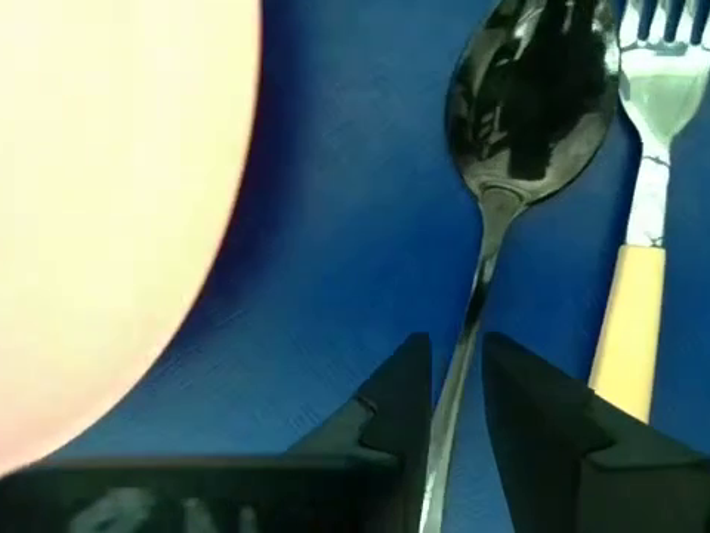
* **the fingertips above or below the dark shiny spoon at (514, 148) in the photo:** below
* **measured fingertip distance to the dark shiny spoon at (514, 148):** 5.3 cm
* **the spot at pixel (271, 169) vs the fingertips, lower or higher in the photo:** higher
